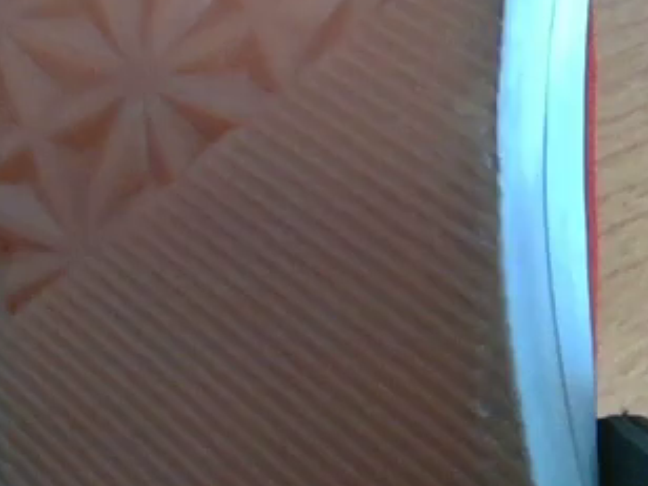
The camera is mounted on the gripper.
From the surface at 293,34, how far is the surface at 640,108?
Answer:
4.1 inches
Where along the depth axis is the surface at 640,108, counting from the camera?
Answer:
6.3 inches
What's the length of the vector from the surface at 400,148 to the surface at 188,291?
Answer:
0.9 inches
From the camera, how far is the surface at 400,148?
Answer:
2.9 inches
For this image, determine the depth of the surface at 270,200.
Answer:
3.0 inches
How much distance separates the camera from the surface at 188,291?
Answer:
3.0 inches
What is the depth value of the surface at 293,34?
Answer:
3.0 inches
